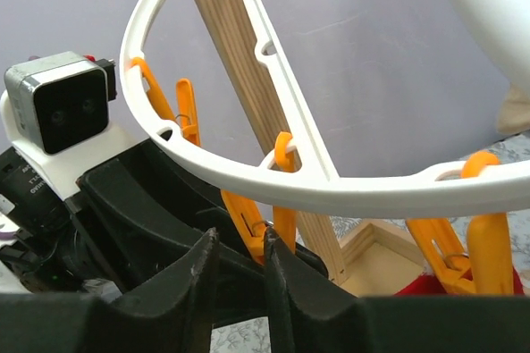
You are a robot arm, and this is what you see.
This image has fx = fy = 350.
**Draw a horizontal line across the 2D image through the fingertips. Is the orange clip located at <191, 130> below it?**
no

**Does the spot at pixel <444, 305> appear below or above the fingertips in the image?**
below

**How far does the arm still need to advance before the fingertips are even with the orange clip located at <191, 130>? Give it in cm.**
6.5 centimeters

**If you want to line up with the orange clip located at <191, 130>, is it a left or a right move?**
left

